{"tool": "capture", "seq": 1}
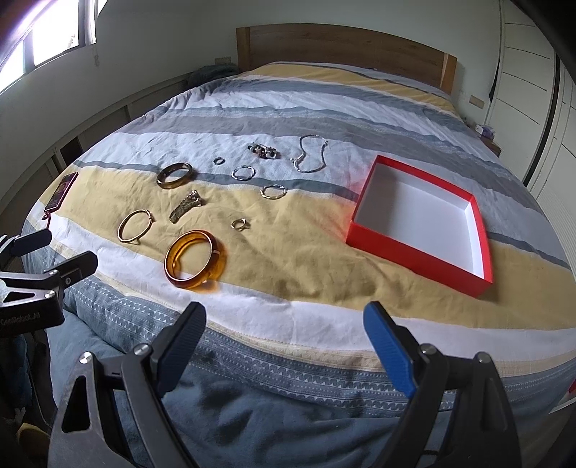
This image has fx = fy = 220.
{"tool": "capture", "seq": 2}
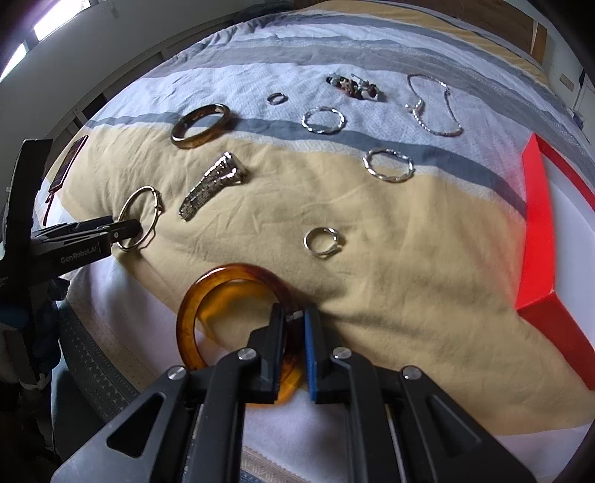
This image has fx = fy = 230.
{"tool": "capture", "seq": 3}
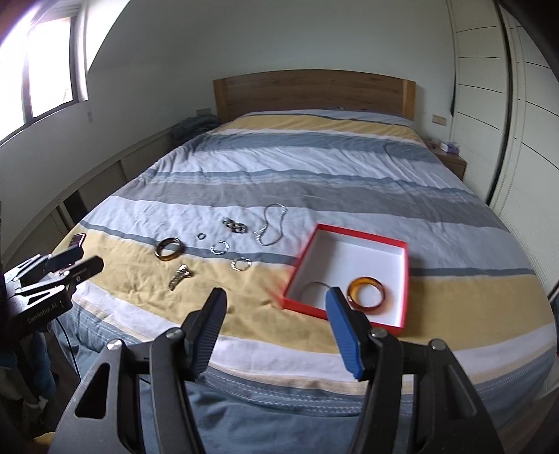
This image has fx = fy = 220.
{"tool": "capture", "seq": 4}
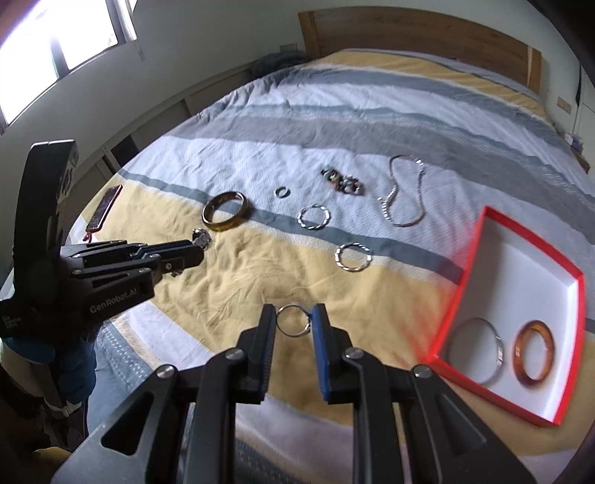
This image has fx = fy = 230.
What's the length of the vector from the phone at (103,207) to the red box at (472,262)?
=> 76.4 centimetres
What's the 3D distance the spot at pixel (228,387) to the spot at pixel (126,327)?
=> 27.7 centimetres
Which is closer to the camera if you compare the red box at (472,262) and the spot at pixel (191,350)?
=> The red box at (472,262)
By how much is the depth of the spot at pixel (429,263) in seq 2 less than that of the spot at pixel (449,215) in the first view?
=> 19.2 centimetres
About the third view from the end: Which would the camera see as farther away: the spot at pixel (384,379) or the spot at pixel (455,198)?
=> The spot at pixel (455,198)
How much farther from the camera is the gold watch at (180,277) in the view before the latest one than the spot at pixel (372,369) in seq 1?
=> 25.5 centimetres
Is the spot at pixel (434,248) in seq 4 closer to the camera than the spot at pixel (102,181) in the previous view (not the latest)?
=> Yes
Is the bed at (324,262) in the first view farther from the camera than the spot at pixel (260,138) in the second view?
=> Yes
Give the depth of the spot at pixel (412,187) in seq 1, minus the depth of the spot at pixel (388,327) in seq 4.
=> 16.1 centimetres
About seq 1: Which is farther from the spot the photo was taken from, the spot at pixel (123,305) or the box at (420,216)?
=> The box at (420,216)
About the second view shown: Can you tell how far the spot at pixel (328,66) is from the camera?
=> 25.3 centimetres
